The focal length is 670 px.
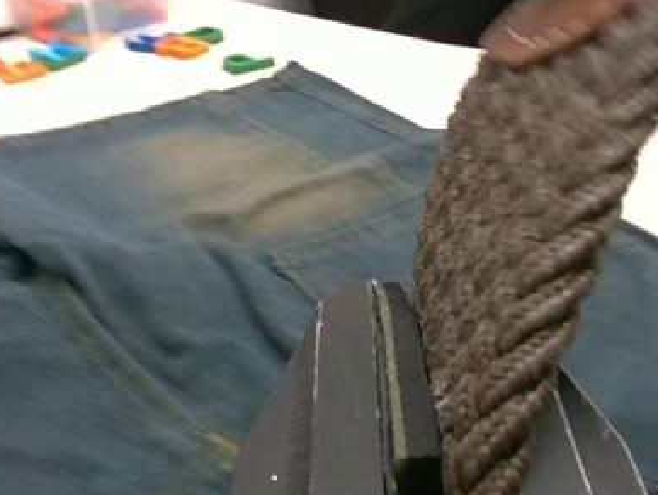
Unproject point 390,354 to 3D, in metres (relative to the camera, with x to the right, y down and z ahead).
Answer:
(0.006, 0.011, 0.071)

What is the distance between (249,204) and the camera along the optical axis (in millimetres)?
370

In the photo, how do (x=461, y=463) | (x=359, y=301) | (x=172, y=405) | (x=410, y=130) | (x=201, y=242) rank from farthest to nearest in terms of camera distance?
(x=410, y=130) → (x=201, y=242) → (x=172, y=405) → (x=359, y=301) → (x=461, y=463)

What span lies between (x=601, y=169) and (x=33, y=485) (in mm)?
221

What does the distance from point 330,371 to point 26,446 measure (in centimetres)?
20.6

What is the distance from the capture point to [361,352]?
7.2 cm

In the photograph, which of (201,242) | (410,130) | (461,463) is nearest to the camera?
(461,463)

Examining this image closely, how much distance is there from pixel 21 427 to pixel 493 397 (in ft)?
0.751

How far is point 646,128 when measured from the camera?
61 millimetres

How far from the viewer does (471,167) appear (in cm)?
7.3

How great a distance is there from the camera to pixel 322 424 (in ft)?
0.209

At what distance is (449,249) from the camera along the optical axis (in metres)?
0.072

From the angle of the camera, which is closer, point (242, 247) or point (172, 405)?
point (172, 405)

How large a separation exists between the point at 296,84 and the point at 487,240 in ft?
1.605

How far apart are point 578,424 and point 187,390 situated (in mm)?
207

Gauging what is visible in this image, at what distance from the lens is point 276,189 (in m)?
0.389

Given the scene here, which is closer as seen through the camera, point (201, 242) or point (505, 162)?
point (505, 162)

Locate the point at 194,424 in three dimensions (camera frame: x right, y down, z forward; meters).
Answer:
(-0.048, 0.062, 0.239)

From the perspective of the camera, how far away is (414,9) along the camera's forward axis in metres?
0.776

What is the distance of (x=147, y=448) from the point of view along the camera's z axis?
0.231 meters

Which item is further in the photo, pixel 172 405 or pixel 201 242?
pixel 201 242

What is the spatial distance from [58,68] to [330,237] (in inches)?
14.48

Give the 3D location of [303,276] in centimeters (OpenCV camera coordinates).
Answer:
(-1.2, 1.3, 31.0)
